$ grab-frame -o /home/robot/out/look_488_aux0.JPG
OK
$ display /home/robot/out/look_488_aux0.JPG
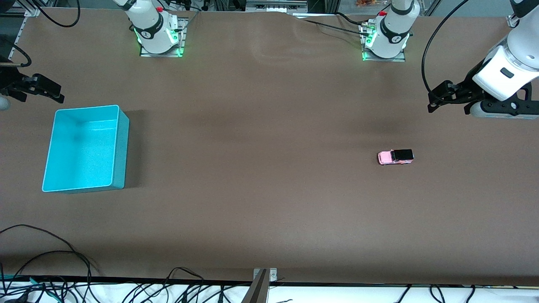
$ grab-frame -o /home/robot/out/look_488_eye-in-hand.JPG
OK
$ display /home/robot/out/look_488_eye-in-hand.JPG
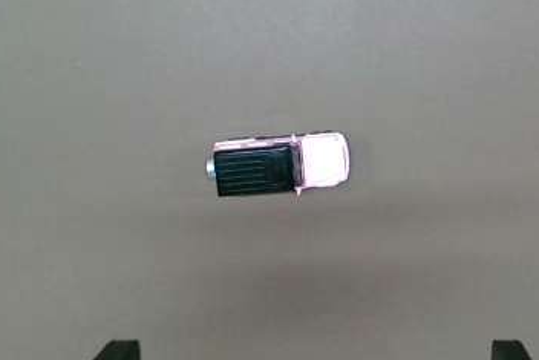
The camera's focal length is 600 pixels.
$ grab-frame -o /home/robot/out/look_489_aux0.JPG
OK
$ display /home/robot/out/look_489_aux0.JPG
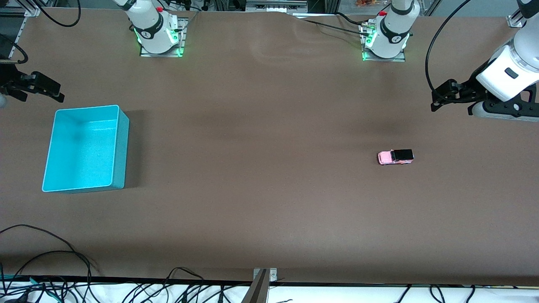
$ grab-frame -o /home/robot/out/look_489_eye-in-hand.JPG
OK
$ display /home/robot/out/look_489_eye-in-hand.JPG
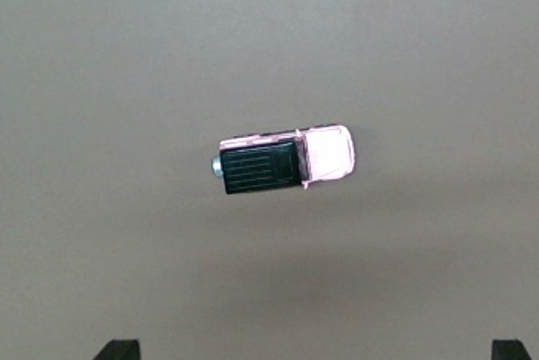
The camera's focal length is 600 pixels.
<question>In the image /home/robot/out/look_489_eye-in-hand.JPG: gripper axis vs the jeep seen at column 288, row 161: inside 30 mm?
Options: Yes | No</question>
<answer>No</answer>
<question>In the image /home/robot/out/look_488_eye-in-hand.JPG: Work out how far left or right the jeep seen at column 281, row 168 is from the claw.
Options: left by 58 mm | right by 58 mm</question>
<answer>left by 58 mm</answer>
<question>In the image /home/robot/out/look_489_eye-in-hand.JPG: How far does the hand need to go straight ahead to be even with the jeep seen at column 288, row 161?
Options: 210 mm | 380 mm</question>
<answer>380 mm</answer>
